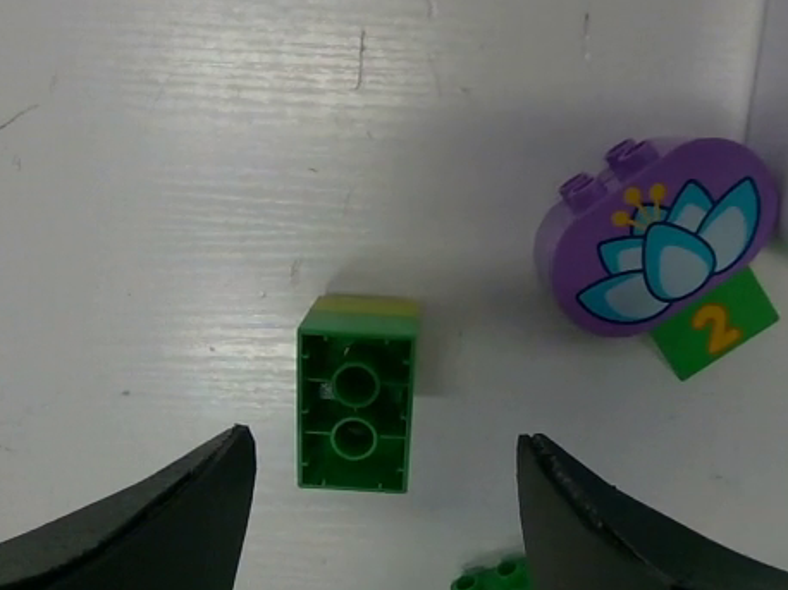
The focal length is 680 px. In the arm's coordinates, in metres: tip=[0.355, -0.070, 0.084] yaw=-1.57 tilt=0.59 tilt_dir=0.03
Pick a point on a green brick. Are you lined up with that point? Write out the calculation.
Green brick: pixel (358, 393)
Going straight down, the gripper lands at: (392, 388)
Offset right in the picture ≈ -0.010 m
Offset up in the picture ≈ -0.002 m
Picture right, in the arm's axes = (cos(yaw), sin(yaw)) = (cos(-1.57), sin(-1.57)) = (0.001, -1.000)
Picture up, in the arm's axes = (-sin(yaw), cos(yaw)) = (1.000, 0.001)
Move = offset right × picture right + offset up × picture up = -0.010 × (0.001, -1.000) + (-0.002) × (1.000, 0.001) = (-0.002, 0.010) m
New position = tip + move = (0.355, -0.070) + (-0.002, 0.010) = (0.353, -0.060) m
Distance to move = √((-0.002)² + 0.010²) = 0.010 m
Lined up (within 0.02 m)? 0.010 < 0.02, so yes
